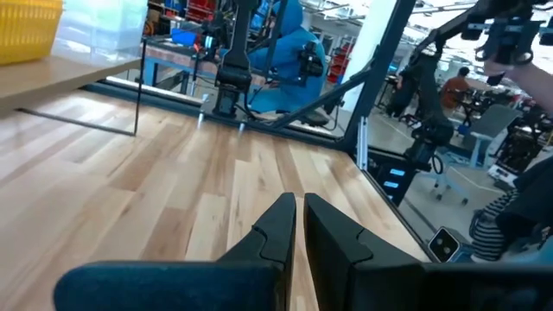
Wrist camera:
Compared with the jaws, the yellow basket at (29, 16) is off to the left.
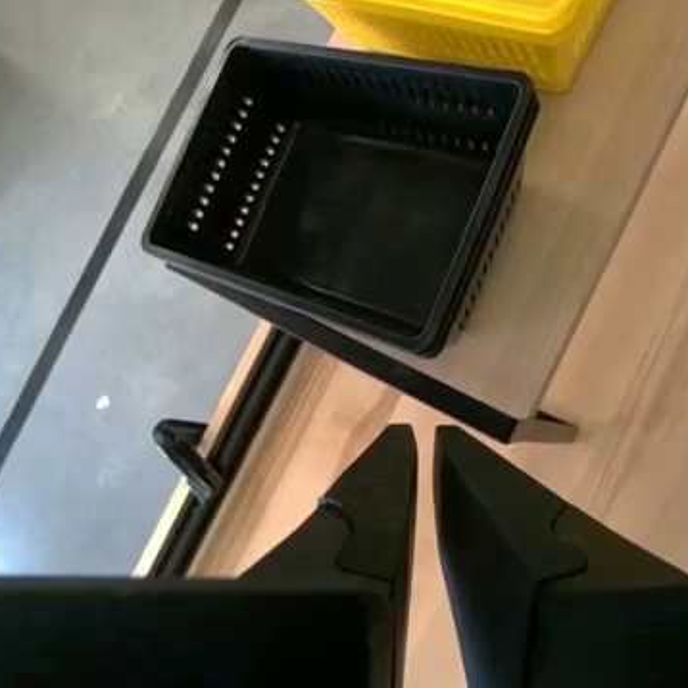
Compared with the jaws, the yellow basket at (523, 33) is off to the right.
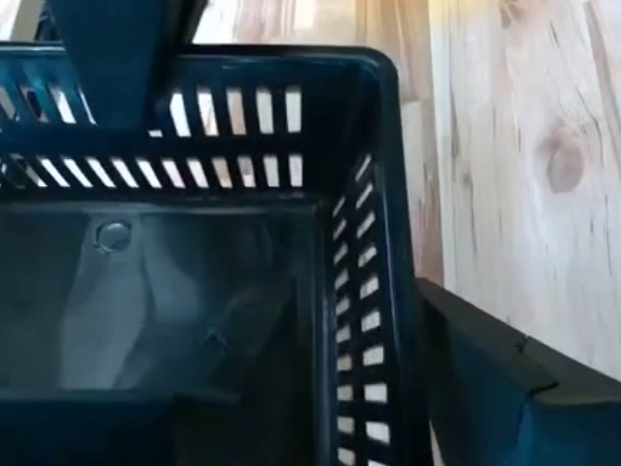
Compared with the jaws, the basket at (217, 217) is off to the left.
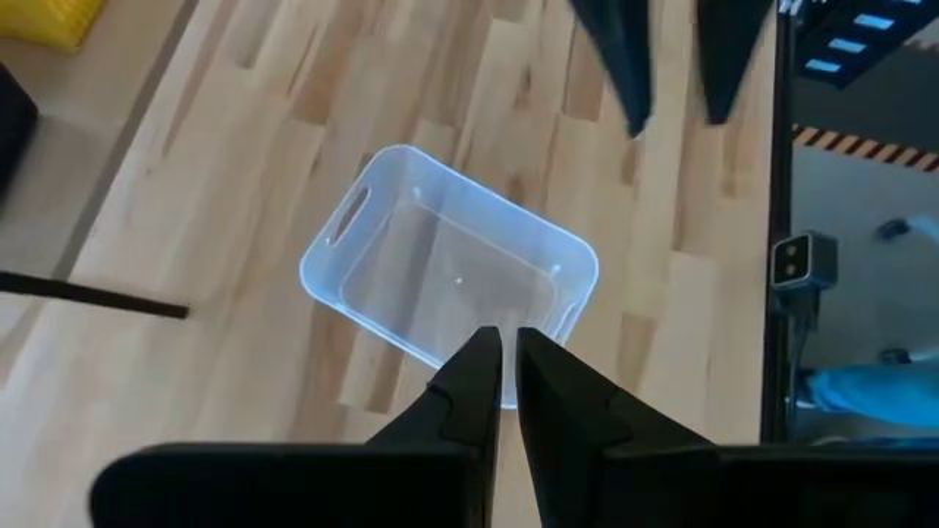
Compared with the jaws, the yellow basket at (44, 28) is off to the left.
